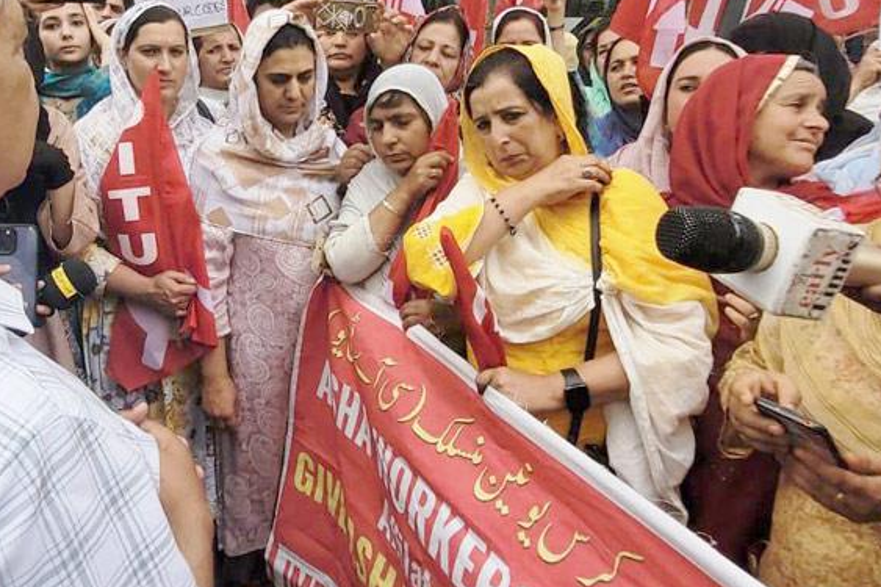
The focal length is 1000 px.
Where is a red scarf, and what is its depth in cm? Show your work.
Location: (720, 132)
Opposite edges: (684, 205), (756, 57)
Span in the image = sqrt((756 - 684)**2 + (205 - 57)**2) = 165 px
Physical span ~ 31.8 cm
Distance = focal length * physical span / span in the image = 1000 * 31.8 / 165 = 192.7 cm
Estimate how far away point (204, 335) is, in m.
2.307
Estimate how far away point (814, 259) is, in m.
1.064
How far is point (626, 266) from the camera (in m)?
1.718
